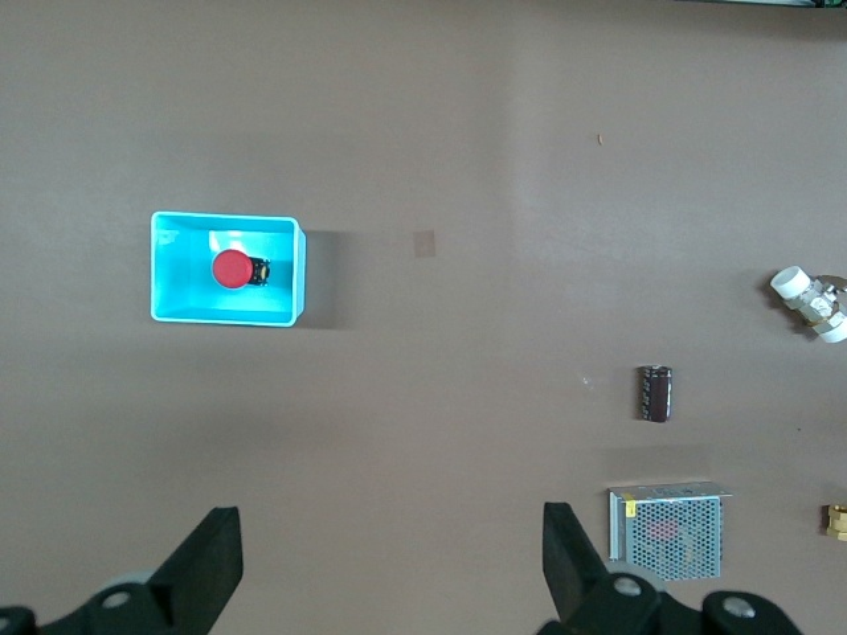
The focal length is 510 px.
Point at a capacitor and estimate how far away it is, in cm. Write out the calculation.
Location: (657, 377)
Edges: (655, 365), (655, 421)
Span in pixels = 421 - 365 = 56 px
Actual span ≈ 6.3 cm
Distance = focal length · actual span / span in pixels = 510 · 6.3 / 56 = 57.4 cm
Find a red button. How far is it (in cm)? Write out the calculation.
Location: (233, 265)
Edges: (213, 268), (252, 268)
Span in pixels = 252 - 213 = 39 px
Actual span ≈ 3.7 cm
Distance = focal length · actual span / span in pixels = 510 · 3.7 / 39 = 48.4 cm
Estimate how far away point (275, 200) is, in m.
0.573
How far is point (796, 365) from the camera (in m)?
0.606
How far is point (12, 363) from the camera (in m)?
0.577
